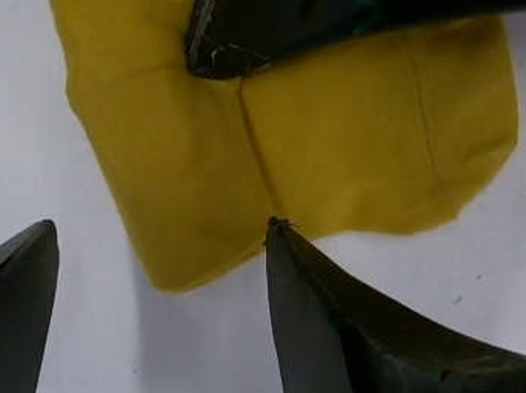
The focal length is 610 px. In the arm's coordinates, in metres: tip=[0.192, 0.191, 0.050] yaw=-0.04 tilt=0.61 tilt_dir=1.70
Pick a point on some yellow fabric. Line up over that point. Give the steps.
Yellow fabric: at (377, 132)
Spot straight below the gripper: (167, 213)
Gap right in the picture ≈ 0.057 m
Gap up in the picture ≈ 0.018 m
Picture right, in the arm's axes = (cos(yaw), sin(yaw)) = (cos(-0.04), sin(-0.04)) = (0.999, -0.040)
Picture up, in the arm's axes = (-sin(yaw), cos(yaw)) = (0.040, 0.999)
Move = gap right × picture right + gap up × picture up = 0.057 × (0.999, -0.040) + 0.018 × (0.040, 0.999) = (0.058, 0.016) m
Goal = tip + move = (0.192, 0.191) + (0.058, 0.016) = (0.250, 0.207) m
Length of the move = √(0.058² + 0.016²) = 0.060 m
Lined up before moving (within 0.02 m)? 0.060 ≥ 0.02, so no
